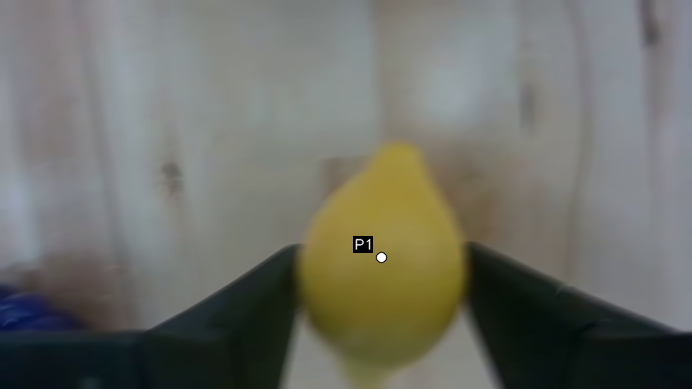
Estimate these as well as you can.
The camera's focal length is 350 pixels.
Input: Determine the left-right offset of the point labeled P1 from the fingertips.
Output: 0.3 cm left.
